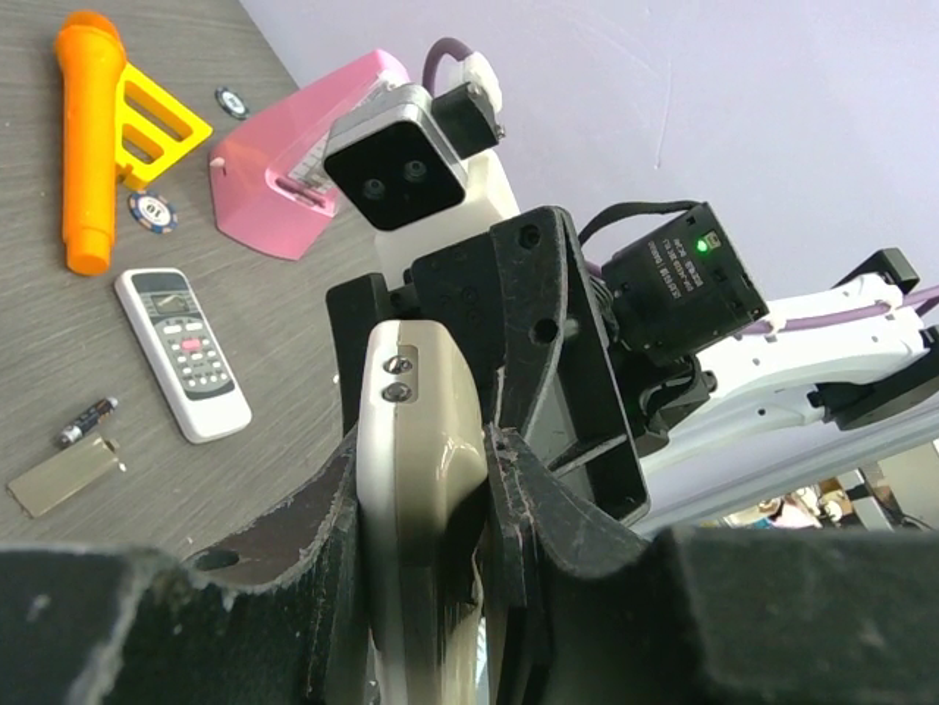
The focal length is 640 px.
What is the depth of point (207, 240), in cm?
54.8
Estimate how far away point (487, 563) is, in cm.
11.3
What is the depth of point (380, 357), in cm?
11.8
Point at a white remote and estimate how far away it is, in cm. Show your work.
Location: (166, 315)
Endpoints: (144, 269), (223, 435)
Size in the image = √((223 − 144)² + (435 − 269)²) = 184 px
Actual size ≈ 13.3 cm
Depth = focal length × actual size ÷ size in the image = 640 × 13.3 ÷ 184 = 46.3 cm
